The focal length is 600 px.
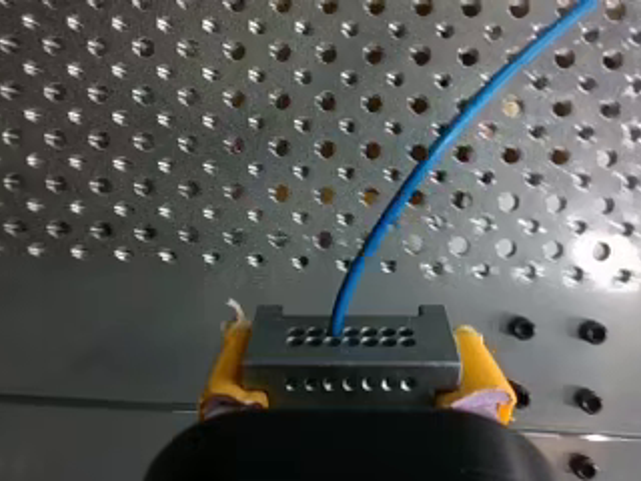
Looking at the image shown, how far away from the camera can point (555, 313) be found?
0.260m

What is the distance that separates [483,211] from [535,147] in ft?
0.114

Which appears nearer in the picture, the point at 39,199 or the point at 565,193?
the point at 565,193

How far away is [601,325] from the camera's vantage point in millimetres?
258

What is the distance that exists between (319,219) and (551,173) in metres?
0.102

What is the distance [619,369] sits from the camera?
25.9 centimetres

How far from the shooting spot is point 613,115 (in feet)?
0.834

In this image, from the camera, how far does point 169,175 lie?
0.272 metres

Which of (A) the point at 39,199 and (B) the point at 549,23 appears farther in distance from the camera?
(A) the point at 39,199

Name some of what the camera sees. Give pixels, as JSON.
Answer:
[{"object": "blue cable", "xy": [437, 151]}]

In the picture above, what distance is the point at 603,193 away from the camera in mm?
256

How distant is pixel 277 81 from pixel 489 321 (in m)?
0.141

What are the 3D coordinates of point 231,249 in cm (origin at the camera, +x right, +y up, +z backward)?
(-4.0, -0.4, -27.2)

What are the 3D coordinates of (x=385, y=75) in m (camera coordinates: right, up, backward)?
(0.028, 0.071, -0.261)

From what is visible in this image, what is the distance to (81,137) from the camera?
0.275m

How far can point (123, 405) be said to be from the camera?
28.1cm

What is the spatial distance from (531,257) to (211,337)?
0.147 meters
